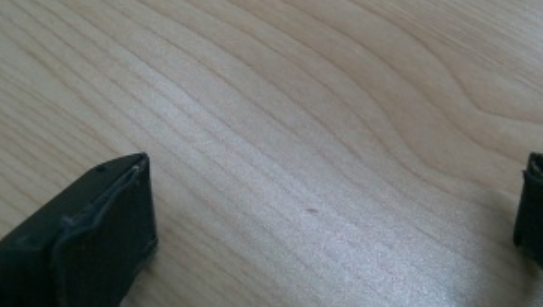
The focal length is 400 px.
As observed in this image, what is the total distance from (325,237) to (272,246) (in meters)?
0.013

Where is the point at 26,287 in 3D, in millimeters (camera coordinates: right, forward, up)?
(-34, 58, -19)

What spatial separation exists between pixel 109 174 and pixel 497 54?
115 mm

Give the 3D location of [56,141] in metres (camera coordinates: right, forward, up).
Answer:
(-0.060, 0.117, 0.003)

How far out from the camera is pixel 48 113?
121 mm

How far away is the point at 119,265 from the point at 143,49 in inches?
3.07

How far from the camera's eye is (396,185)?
10.4 centimetres

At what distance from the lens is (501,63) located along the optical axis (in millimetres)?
118

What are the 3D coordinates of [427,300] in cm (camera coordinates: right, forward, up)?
(3.6, 9.1, -3.4)

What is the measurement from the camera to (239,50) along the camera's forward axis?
12.7 cm

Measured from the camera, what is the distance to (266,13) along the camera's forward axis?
0.436 ft

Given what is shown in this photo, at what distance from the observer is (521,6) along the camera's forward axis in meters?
0.127

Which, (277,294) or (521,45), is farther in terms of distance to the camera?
(521,45)

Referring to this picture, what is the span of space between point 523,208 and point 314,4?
0.294 feet

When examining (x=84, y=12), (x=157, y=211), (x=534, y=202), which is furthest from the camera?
(x=84, y=12)

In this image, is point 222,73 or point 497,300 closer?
point 497,300

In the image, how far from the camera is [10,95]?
0.411 feet

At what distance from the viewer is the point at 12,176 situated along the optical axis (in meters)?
0.113

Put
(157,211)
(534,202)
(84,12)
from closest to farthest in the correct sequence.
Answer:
1. (534,202)
2. (157,211)
3. (84,12)

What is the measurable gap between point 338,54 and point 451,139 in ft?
0.139

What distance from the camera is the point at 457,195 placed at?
0.102m

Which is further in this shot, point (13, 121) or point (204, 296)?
point (13, 121)

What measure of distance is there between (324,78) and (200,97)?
0.037m
